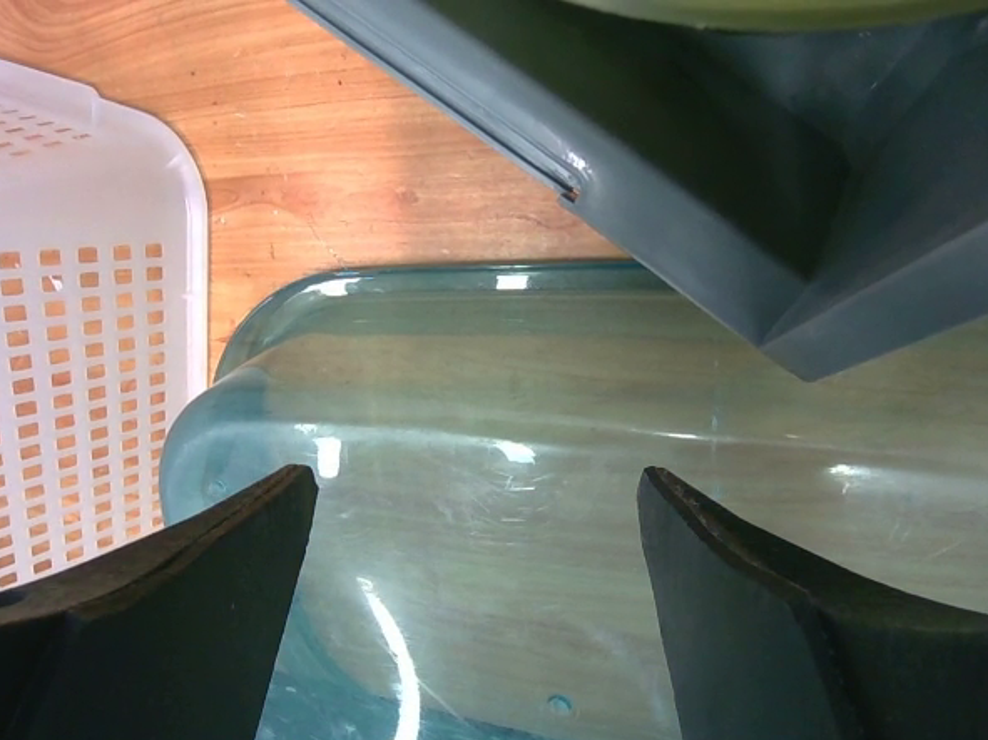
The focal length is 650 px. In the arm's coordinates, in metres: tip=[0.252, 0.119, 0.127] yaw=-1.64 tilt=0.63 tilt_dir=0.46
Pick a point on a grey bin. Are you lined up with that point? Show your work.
Grey bin: at (835, 184)
Spot straight below the gripper: (518, 432)
Offset right in the picture ≈ 0.075 m
Offset up in the picture ≈ 0.065 m
Picture right, in the arm's axes = (cos(yaw), sin(yaw)) = (cos(-1.64), sin(-1.64)) = (-0.069, -0.998)
Picture up, in the arm's axes = (-sin(yaw), cos(yaw)) = (0.998, -0.069)
Move = offset right × picture right + offset up × picture up = 0.075 × (-0.069, -0.998) + 0.065 × (0.998, -0.069) = (0.060, -0.079) m
Target = tip + move = (0.252, 0.119) + (0.060, -0.079) = (0.312, 0.040) m
Length of the move = √(0.060² + (-0.079)²) = 0.099 m
Lined up (within 0.02 m)? 0.099 ≥ 0.02, so no
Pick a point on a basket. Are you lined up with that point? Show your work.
Basket: at (89, 196)
Spot straight below the gripper: (518, 432)
Offset right in the picture ≈ -0.199 m
Offset up in the picture ≈ 0.058 m
Picture right, in the arm's axes = (cos(yaw), sin(yaw)) = (cos(-1.64), sin(-1.64)) = (-0.069, -0.998)
Picture up, in the arm's axes = (-sin(yaw), cos(yaw)) = (0.998, -0.069)
Move = offset right × picture right + offset up × picture up = -0.199 × (-0.069, -0.998) + 0.058 × (0.998, -0.069) = (0.072, 0.195) m
Target = tip + move = (0.252, 0.119) + (0.072, 0.195) = (0.324, 0.314) m
Length of the move = √(0.072² + 0.195²) = 0.208 m
Lined up (within 0.02 m)? 0.208 ≥ 0.02, so no
